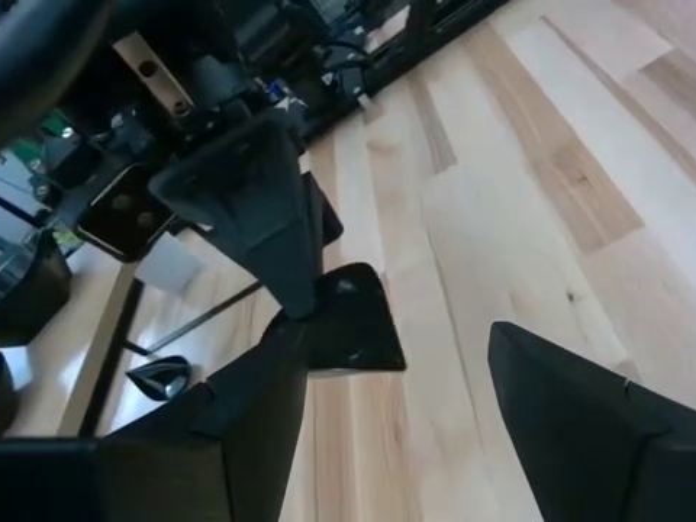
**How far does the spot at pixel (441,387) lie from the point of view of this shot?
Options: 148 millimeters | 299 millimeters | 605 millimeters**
299 millimeters

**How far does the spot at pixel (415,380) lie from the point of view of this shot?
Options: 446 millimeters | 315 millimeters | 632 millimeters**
315 millimeters

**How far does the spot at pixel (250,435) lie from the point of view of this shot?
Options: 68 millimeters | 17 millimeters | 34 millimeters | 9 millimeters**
68 millimeters

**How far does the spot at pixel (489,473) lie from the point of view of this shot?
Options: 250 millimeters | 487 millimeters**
250 millimeters

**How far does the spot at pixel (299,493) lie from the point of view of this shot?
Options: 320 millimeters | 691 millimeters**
320 millimeters

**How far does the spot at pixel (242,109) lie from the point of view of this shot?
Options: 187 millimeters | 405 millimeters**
187 millimeters

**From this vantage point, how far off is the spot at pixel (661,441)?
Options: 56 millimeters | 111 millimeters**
56 millimeters

